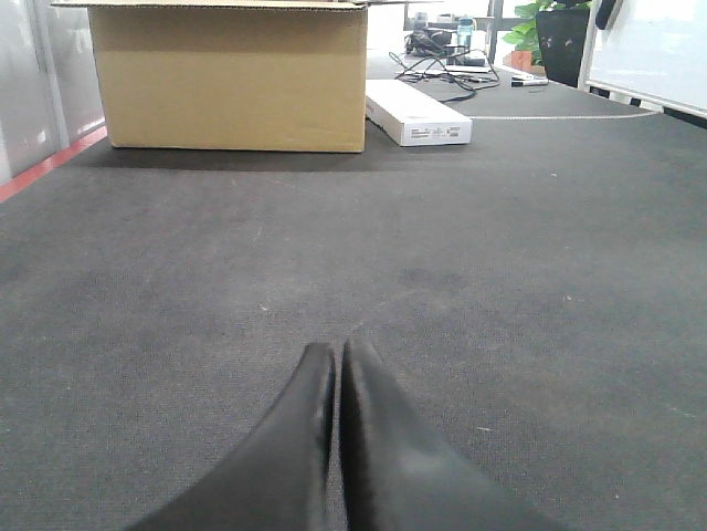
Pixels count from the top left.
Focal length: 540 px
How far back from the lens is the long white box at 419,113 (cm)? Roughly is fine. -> About 109 cm
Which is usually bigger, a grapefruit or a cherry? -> A grapefruit is usually much bigger than a cherry.
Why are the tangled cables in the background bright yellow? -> They aren't yellow; they're black.
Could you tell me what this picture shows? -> A dark gripper reaches over a dark grey surface, with a brown cardboard box, a long white box, tangled cables and a green plant farther back.
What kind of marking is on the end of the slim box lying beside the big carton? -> Small dark printed label markings
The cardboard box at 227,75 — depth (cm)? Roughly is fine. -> About 92 cm
